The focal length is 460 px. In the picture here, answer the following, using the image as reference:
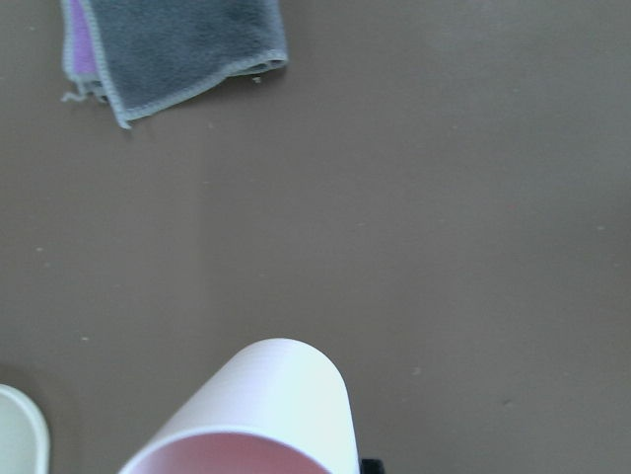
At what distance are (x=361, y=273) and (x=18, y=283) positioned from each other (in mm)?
214

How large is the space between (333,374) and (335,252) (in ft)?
0.274

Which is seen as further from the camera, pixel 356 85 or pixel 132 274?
pixel 132 274

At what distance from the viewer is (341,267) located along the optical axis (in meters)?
0.251

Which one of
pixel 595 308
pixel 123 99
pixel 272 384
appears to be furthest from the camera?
pixel 123 99

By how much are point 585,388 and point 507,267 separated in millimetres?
72

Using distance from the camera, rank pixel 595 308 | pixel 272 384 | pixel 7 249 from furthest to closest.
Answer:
pixel 7 249 > pixel 595 308 > pixel 272 384

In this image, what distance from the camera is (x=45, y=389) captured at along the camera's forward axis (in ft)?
0.927

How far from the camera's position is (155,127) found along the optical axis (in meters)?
0.267

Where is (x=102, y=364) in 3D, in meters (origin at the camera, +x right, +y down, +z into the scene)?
(-0.130, 0.078, 0.276)

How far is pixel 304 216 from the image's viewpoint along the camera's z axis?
25.4cm

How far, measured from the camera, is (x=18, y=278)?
11.19 inches

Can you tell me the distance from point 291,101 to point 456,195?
104mm

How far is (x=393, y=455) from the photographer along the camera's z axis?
248 mm

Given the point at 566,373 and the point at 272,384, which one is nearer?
the point at 272,384

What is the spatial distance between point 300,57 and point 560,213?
16.1cm

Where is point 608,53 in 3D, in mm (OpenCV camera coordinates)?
(146, -91, 227)

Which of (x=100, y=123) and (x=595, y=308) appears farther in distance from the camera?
(x=100, y=123)

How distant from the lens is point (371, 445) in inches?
9.84

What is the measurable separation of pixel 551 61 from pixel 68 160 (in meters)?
0.277

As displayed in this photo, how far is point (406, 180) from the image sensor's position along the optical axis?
24.4cm

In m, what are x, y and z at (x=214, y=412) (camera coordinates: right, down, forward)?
(-0.029, 0.050, 0.130)

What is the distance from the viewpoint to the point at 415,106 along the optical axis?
24.3cm
